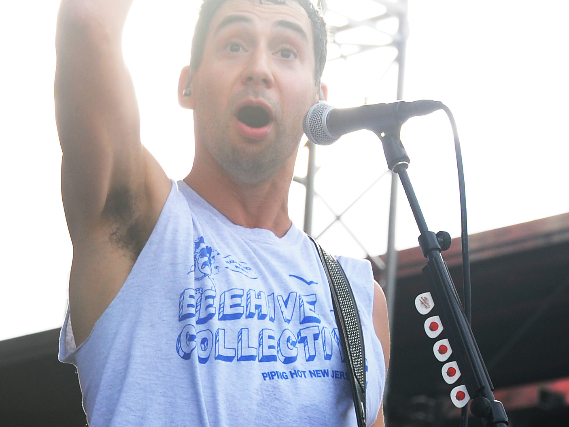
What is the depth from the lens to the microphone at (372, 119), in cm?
259.4
